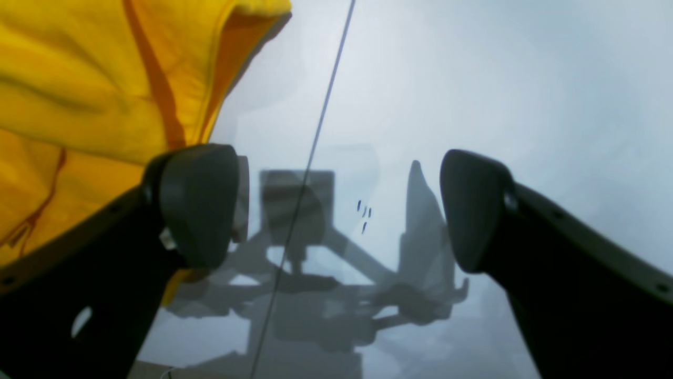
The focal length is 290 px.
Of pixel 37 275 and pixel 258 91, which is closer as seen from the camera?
pixel 37 275

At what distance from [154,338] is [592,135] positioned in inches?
10.25

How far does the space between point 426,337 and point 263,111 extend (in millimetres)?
159

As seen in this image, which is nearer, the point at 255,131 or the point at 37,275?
the point at 37,275

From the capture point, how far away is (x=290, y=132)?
136 millimetres

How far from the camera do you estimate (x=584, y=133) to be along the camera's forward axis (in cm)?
14.3

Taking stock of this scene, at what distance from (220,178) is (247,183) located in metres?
0.061

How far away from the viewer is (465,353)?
179mm

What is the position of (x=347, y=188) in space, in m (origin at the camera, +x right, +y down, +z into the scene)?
(0.005, -0.001, 0.145)

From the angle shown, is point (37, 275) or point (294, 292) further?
point (294, 292)

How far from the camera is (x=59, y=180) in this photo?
13.5 centimetres

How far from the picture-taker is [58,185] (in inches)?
5.36

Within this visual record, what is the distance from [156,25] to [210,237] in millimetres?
74

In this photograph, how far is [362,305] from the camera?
165 mm

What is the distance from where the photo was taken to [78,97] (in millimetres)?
101

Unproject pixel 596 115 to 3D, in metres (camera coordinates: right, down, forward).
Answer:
(0.128, -0.037, 0.141)

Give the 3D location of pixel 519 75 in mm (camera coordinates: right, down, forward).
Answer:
(85, -54, 134)

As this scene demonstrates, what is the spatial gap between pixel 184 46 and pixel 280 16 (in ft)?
0.141

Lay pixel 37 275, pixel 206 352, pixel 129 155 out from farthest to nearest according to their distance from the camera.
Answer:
pixel 206 352, pixel 129 155, pixel 37 275

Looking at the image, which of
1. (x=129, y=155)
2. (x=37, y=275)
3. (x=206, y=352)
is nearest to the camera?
(x=37, y=275)

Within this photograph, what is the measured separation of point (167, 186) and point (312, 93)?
0.085m

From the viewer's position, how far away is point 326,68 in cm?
12.9

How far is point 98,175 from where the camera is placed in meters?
0.133
